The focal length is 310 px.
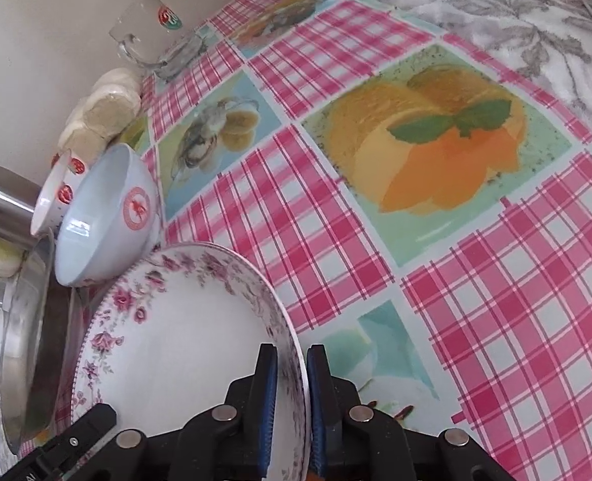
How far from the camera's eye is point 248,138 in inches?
8.37

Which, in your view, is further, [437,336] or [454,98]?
[454,98]

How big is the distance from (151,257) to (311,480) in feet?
0.48

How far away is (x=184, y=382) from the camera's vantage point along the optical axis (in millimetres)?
152

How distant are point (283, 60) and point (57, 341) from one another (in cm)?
29.0

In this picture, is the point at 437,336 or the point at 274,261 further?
the point at 274,261

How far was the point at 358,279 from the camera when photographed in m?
0.14

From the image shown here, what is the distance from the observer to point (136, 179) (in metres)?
0.18

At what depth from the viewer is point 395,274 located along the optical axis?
0.13 metres

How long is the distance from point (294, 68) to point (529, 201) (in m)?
0.20

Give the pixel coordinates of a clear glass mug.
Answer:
(150,36)

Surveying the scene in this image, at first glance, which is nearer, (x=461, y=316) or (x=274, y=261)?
(x=461, y=316)

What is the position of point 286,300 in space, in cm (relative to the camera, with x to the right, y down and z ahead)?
(-0.5, 2.9, 14.8)

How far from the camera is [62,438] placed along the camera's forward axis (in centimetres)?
10.8

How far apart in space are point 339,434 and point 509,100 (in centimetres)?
17.6

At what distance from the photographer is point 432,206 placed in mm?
131

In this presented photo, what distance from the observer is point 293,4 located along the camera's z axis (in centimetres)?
29.0

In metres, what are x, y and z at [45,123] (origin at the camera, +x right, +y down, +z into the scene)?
(-0.512, -0.261, 0.457)
